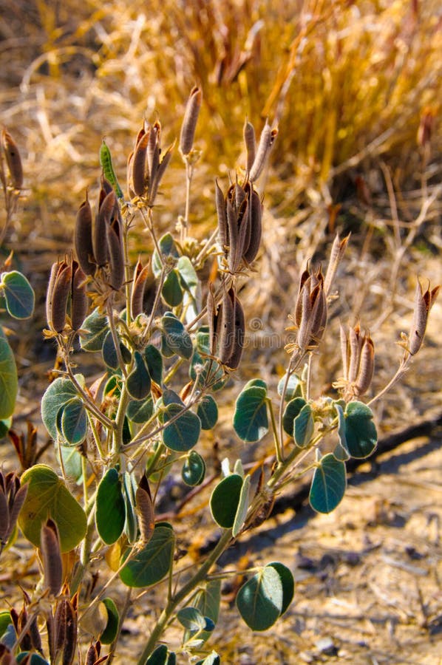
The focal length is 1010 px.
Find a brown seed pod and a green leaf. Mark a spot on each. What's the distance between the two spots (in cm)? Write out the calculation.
Brown seed pod: at (84, 238), depth ≈ 28.8 cm
Green leaf: at (52, 507), depth ≈ 34.0 cm
Difference across the image ≈ 8.7 cm
Depth difference = 34.0 - 28.8 = 5.2 cm
Straight-line distance = √(difference across the image² + depth difference²) = √(8.7² + 5.2²) = 10.1 cm
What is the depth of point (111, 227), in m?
0.288
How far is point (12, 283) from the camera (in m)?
0.377
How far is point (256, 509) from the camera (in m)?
0.370
